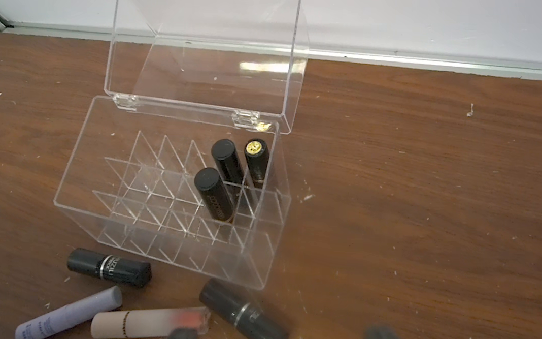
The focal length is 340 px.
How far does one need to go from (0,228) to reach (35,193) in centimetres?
4.8

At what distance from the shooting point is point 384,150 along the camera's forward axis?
1.205ft

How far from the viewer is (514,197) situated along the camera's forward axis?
0.319 meters

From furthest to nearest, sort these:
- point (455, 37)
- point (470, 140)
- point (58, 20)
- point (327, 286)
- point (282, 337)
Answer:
point (58, 20)
point (455, 37)
point (470, 140)
point (327, 286)
point (282, 337)

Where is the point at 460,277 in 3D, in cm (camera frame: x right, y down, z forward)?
(15.4, 8.1, 28.6)

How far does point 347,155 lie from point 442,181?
9.3 cm

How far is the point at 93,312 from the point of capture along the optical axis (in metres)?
0.297

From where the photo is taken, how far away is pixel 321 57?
18.35 inches

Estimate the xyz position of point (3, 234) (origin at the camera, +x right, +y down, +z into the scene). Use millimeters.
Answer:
(-296, 66, 374)

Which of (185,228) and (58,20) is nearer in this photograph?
(185,228)

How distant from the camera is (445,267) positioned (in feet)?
0.957

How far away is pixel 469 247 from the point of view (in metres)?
0.299

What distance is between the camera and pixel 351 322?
10.92 inches

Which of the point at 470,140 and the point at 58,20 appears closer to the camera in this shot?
the point at 470,140

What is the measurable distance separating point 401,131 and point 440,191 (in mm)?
77

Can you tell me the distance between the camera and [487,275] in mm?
284

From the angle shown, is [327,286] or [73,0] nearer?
[327,286]

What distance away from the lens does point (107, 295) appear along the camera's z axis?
0.300 metres

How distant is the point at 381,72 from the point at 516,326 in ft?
0.941

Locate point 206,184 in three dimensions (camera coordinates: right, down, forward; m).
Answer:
(-0.052, 0.011, 0.275)

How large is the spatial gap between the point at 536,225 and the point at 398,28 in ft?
0.838

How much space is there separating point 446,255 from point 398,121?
14.9cm

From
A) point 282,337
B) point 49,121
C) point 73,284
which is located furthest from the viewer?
point 49,121
